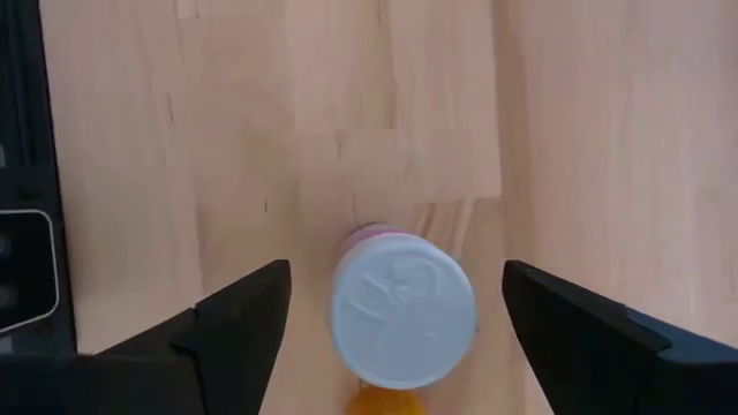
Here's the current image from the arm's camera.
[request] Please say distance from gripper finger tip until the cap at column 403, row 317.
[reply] Roughly 1.9 cm
